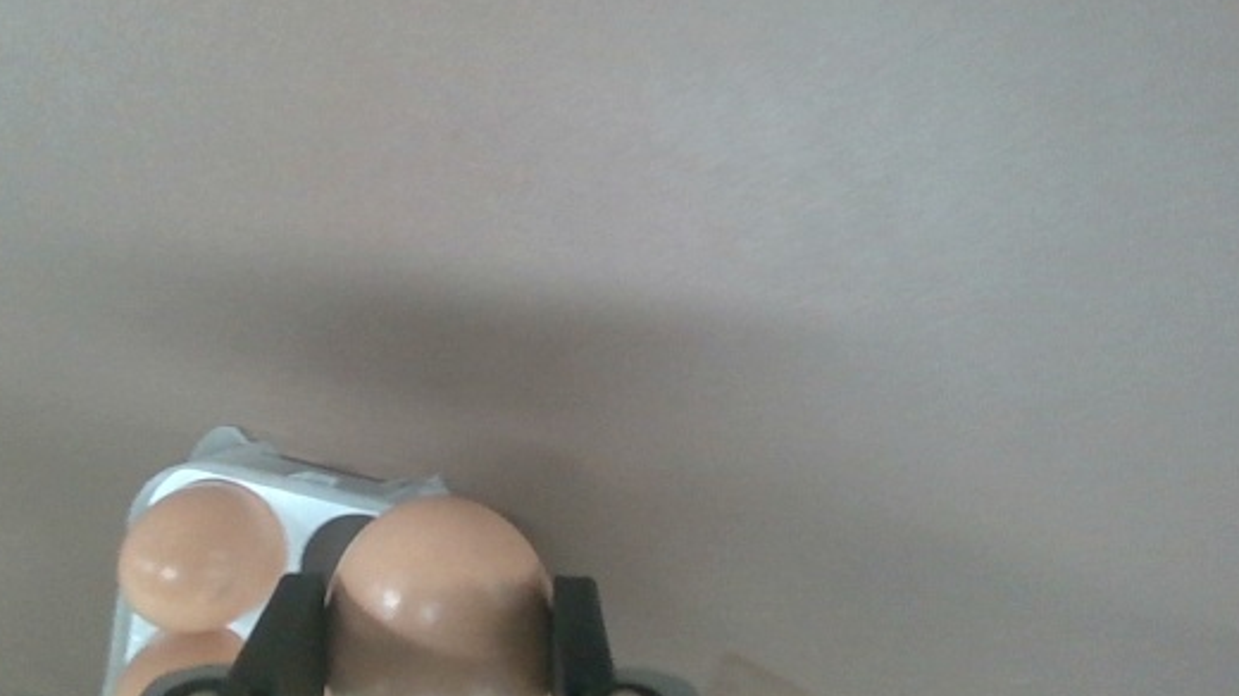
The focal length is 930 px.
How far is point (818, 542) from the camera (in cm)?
28.2
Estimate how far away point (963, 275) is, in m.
0.271
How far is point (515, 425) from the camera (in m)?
0.295
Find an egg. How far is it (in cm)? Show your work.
Position in the image: (203, 556)
Endpoints: (166, 496), (234, 616)
Span in the image = √((234 − 166)² + (616 − 496)²) = 138 px
Physical span ≈ 4.0 cm
Depth = focal length × physical span / span in the image = 930 × 4.0 / 138 = 27.0 cm
